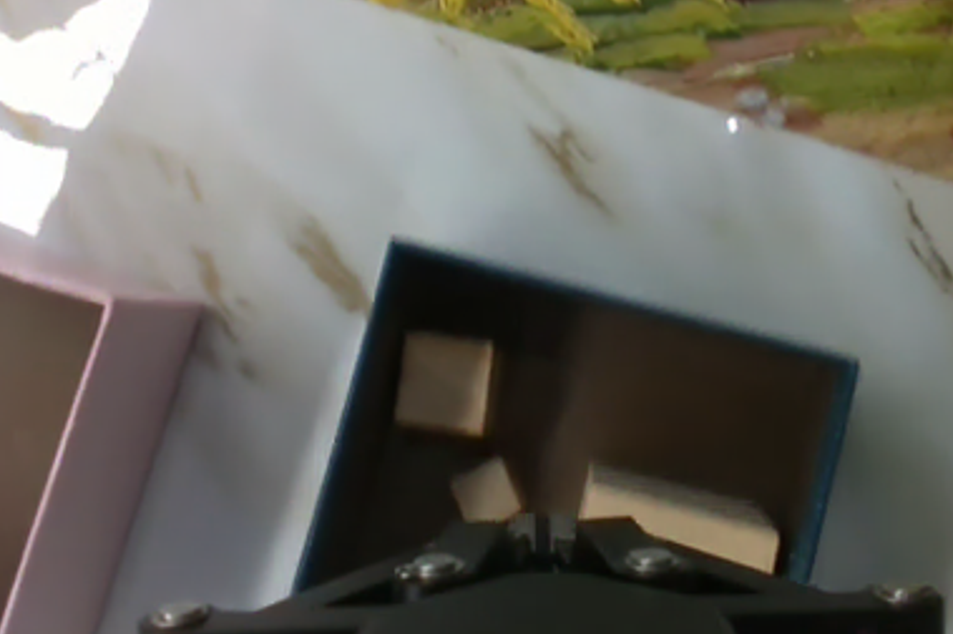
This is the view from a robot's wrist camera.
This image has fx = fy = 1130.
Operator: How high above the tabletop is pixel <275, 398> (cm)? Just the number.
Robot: 0.0
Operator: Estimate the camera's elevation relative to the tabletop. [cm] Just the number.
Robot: 41.3
